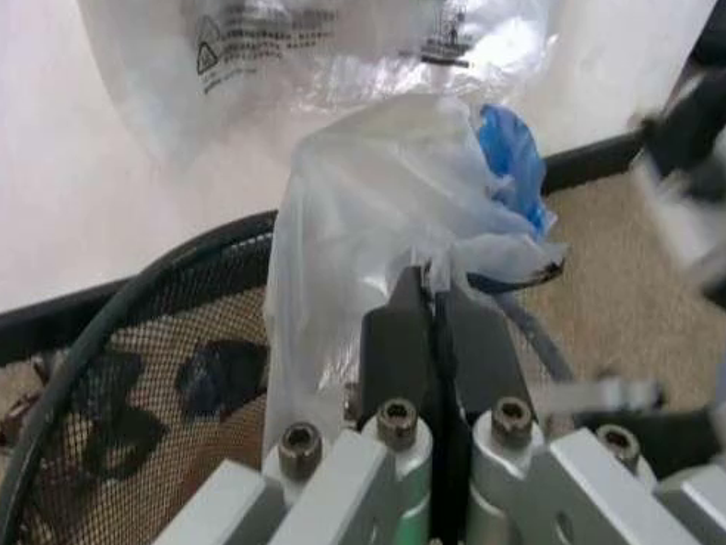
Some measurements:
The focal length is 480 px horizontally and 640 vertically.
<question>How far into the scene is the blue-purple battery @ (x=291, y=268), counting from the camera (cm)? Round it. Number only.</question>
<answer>No blue-purple battery in this image.</answer>
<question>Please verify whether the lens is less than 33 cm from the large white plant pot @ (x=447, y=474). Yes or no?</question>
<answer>No large white plant pot visible.</answer>
